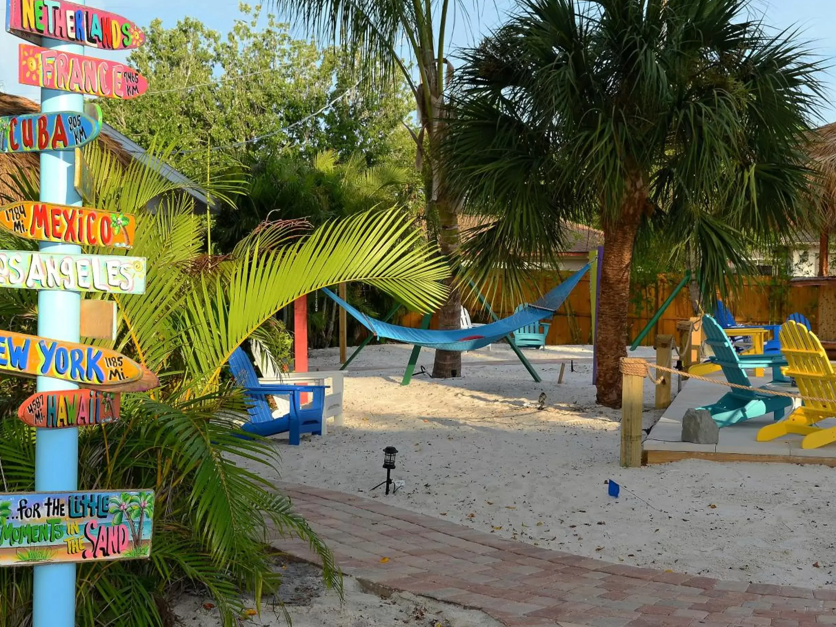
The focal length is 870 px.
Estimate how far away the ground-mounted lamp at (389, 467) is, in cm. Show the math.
Opposite edges: (390, 446), (388, 493)
Actual span ≈ 32.0 cm
Apparent span = √((390 − 388)² + (493 − 446)²) = 47 px
Distance = focal length × actual span / apparent span = 870 × 32.0 / 47 = 592.3 cm
